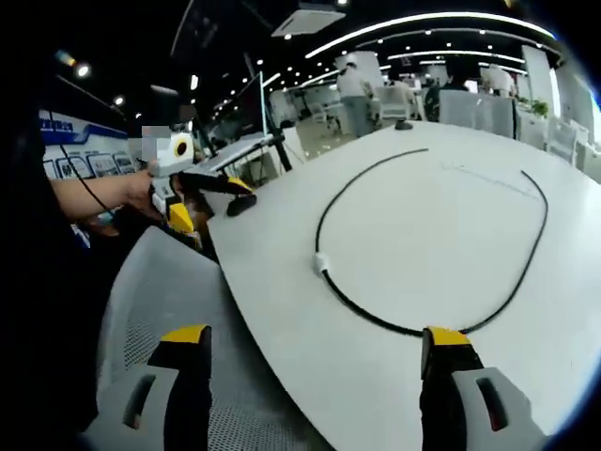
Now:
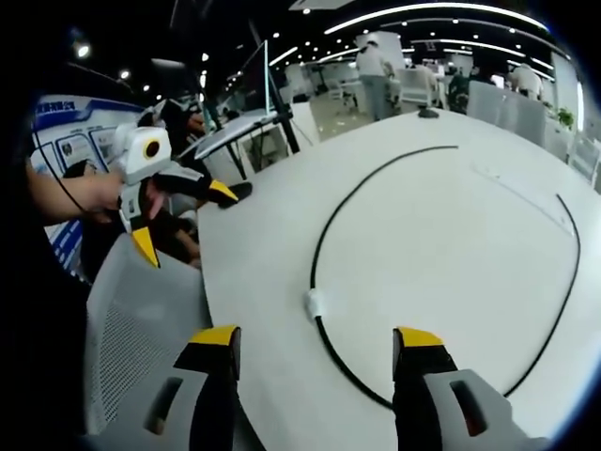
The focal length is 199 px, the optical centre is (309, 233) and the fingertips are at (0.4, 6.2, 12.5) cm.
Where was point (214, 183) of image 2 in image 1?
[231, 179]
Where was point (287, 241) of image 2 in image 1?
[291, 232]
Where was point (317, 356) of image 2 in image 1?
[327, 300]
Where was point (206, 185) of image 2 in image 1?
[224, 180]
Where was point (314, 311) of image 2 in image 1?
[321, 266]
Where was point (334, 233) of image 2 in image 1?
[329, 222]
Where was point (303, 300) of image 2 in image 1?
[310, 262]
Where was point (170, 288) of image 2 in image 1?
[192, 275]
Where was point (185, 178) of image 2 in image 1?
[206, 176]
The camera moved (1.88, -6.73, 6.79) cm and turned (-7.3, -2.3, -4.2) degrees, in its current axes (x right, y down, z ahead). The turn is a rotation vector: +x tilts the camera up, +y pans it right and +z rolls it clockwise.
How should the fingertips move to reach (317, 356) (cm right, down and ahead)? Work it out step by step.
In image 1: (327, 300)
Lens distortion: too large to triangulate
Depth ≈ 17.6 cm
Right of the camera ≈ 0.8 cm
Down from the camera ≈ 12.6 cm
Offset = (right, down, depth) - fingertips = (0.8, 12.6, 17.6) - (0.4, 6.2, 12.5) = (0.4, 6.4, 5.1) cm
Is that point where the fingertips would close? no
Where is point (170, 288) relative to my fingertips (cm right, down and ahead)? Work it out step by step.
In image 1: (192, 275)
Lens distortion: too large to triangulate
Depth ≈ 24.9 cm
Right of the camera ≈ -22.0 cm
Down from the camera ≈ 8.7 cm
Offset = (right, down, depth) - fingertips = (-22.0, 8.7, 24.9) - (0.4, 6.2, 12.5) = (-22.4, 2.5, 12.4) cm
Is that point where the fingertips would close? no
